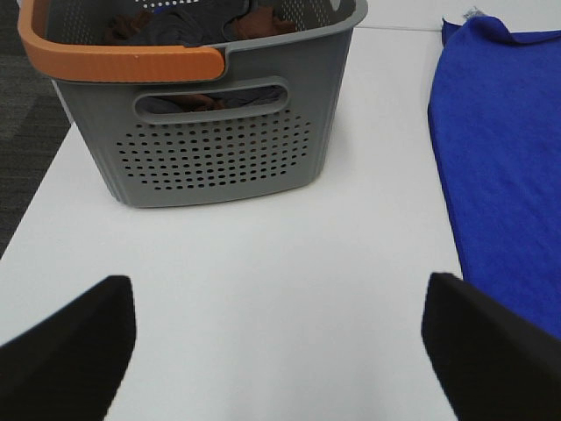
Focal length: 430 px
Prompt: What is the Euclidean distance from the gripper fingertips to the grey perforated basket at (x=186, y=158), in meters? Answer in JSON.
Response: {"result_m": 0.286}

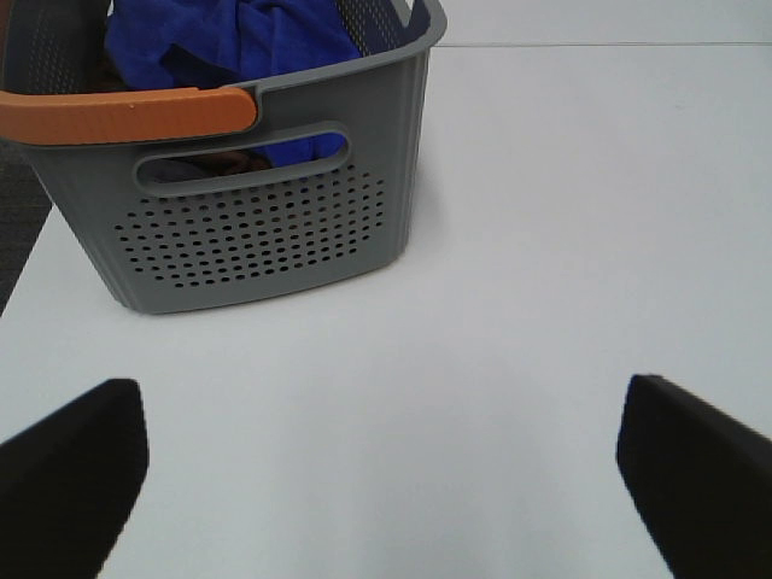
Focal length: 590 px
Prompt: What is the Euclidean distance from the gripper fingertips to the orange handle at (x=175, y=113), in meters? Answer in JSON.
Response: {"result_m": 0.228}

